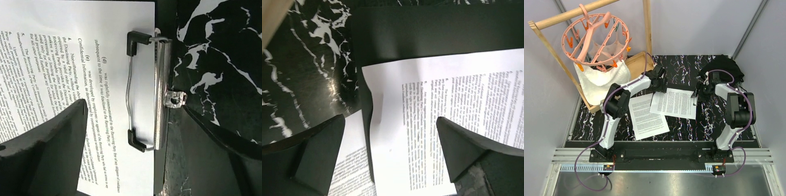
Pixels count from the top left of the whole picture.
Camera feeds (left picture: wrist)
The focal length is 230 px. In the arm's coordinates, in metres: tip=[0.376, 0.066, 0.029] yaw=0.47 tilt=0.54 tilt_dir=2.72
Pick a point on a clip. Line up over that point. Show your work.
Clip: pixel (161, 90)
Going straight down, the gripper lands at: (141, 94)
Offset right in the image ≈ 0.015 m
Offset up in the image ≈ 0.007 m
Image right, in the arm's axes = (cos(yaw), sin(yaw)) = (cos(0.47), sin(0.47)) = (0.892, 0.453)
Image up, in the arm's axes = (-sin(yaw), cos(yaw)) = (-0.453, 0.892)
Move = offset right * image right + offset up * image up = 0.015 * (0.892, 0.453) + 0.007 * (-0.453, 0.892) = (0.010, 0.013) m
Target = tip + move = (0.376, 0.066) + (0.010, 0.013) = (0.386, 0.079) m
Length of the move = sqrt(0.010^2 + 0.013^2) = 0.016 m
Lined up already (within 0.02 m)? 0.016 < 0.02, so yes
